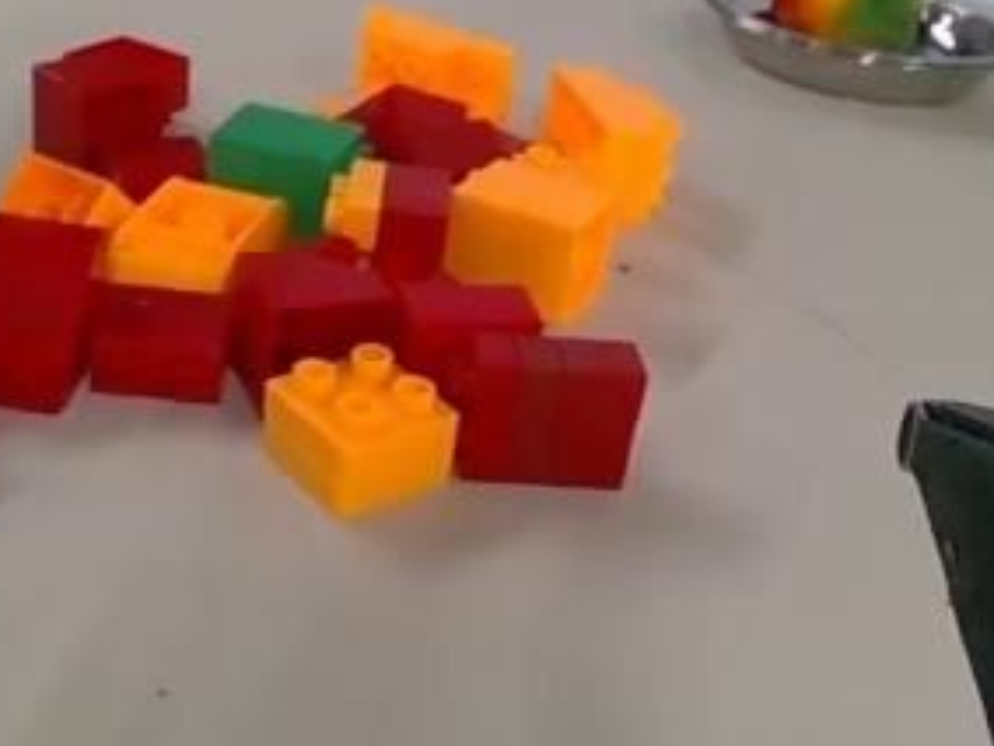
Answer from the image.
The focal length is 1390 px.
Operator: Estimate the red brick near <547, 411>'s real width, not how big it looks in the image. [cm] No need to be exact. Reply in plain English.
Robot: In reality, the red brick near <547, 411> is 4 centimetres wide.
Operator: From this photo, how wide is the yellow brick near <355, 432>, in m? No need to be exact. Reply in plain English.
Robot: Side to side, the width of the yellow brick near <355, 432> is about 0.04 metres.
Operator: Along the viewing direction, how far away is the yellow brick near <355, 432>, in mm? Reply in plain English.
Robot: The yellow brick near <355, 432> has a depth from the camera of 297 millimetres.
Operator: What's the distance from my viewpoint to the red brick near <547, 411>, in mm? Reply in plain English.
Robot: The depth of the red brick near <547, 411> is 312 millimetres.
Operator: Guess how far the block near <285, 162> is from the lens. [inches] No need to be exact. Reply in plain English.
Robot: In camera coordinates, the block near <285, 162> has a depth of 16 inches.
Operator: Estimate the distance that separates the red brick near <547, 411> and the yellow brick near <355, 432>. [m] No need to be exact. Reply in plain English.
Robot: The distance separating the red brick near <547, 411> and the yellow brick near <355, 432> is roughly 0.05 metres.
